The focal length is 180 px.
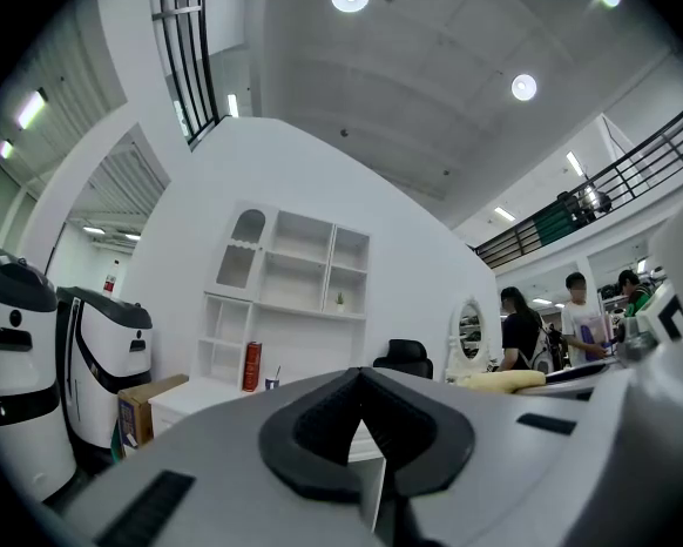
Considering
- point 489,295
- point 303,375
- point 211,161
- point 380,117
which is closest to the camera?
point 303,375

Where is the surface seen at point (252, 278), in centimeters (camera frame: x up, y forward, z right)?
(-2.9, 97.3, -51.0)

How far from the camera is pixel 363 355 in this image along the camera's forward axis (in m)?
1.04

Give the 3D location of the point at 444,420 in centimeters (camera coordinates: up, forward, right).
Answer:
(-5.3, 4.6, 3.6)

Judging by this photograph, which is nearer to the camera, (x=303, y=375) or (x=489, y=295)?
(x=303, y=375)

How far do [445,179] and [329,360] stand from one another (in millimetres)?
4886

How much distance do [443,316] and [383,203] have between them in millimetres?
1291

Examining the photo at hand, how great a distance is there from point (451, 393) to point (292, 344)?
1.26 meters

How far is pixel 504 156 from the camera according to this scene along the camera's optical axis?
2.44 metres

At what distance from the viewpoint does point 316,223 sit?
49.18 inches

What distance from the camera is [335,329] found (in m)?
1.28

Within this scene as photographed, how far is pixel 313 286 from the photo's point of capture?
1.32 metres

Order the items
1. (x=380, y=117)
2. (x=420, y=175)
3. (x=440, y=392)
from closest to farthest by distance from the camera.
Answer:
(x=440, y=392) < (x=380, y=117) < (x=420, y=175)

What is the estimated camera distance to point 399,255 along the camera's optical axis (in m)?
1.57

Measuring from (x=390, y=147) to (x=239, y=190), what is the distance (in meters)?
3.48

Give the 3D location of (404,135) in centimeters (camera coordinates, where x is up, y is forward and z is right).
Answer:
(296.3, 308.8, 128.3)

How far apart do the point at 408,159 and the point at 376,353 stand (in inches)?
166.54

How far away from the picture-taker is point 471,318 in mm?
1634

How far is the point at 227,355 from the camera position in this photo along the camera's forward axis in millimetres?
1011

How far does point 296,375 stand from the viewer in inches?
43.84

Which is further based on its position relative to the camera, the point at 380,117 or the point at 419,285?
the point at 380,117

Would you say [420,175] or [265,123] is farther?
[420,175]

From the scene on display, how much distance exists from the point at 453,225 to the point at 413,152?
2031 mm
